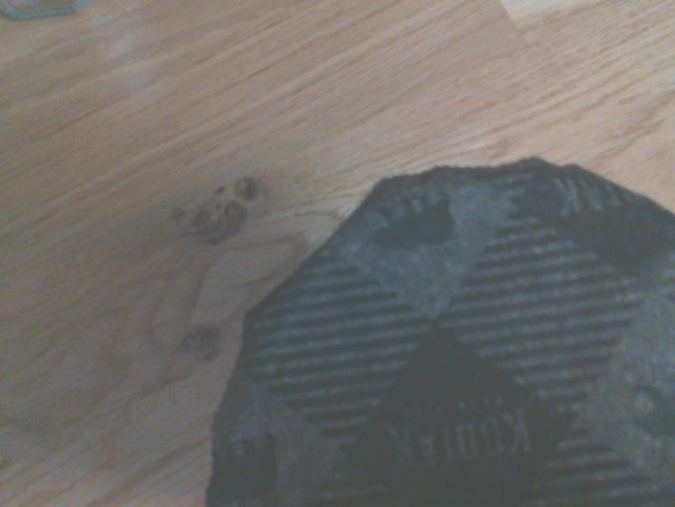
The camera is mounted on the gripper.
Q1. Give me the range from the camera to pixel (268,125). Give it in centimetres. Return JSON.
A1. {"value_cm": 21.9}

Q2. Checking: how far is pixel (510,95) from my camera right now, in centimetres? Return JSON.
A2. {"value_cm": 21.9}

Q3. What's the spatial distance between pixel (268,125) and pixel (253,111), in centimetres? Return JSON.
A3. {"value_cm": 0.7}

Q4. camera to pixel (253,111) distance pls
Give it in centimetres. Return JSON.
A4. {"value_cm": 22.0}

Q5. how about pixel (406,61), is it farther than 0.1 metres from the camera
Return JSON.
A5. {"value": true}

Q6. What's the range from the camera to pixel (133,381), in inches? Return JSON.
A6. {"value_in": 7.7}

